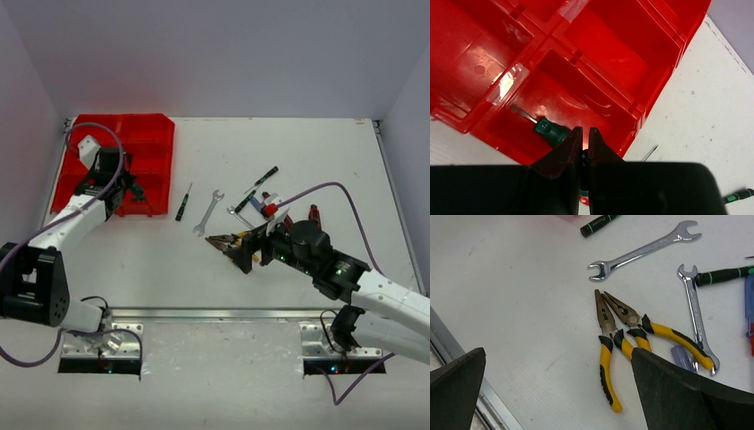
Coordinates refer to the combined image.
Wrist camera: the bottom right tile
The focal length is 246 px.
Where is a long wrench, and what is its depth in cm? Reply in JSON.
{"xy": [644, 249], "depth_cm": 35.6}
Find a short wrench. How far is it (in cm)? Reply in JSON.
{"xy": [695, 312], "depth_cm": 30.8}
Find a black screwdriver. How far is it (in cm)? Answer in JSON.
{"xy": [610, 217], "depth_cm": 38.3}
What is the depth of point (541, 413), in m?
0.32
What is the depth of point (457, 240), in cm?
46.8
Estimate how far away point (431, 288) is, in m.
0.44
